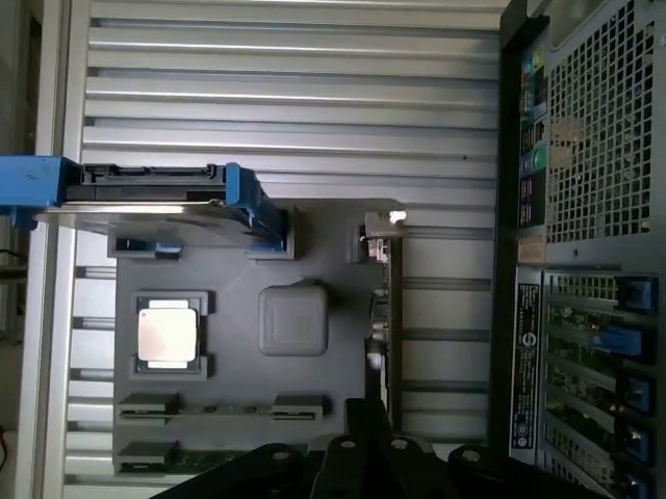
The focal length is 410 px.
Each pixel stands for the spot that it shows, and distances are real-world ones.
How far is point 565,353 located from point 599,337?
11.0 cm

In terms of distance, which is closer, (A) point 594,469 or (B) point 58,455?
(A) point 594,469

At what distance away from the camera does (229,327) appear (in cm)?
31.0

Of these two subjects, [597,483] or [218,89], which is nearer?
[597,483]

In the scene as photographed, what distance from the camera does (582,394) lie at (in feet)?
0.83

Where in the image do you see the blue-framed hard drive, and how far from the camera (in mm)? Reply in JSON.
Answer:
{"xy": [157, 199], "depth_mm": 163}

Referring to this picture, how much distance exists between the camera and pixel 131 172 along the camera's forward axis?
0.537ft

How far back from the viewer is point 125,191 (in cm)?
16.3

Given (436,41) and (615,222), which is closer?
(615,222)

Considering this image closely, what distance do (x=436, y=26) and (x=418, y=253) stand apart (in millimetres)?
182

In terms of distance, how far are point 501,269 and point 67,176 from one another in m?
0.27

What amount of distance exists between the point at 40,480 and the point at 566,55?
18.68 inches

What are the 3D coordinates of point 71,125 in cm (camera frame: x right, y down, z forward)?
(-20.8, -10.3, 32.3)

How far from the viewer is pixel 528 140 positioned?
0.29 m

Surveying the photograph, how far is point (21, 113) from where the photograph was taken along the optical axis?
1.07 metres

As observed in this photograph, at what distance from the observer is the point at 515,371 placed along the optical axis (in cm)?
29.5

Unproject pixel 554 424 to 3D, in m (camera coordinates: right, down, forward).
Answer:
(0.152, 0.117, 0.278)

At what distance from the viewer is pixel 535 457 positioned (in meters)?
0.29
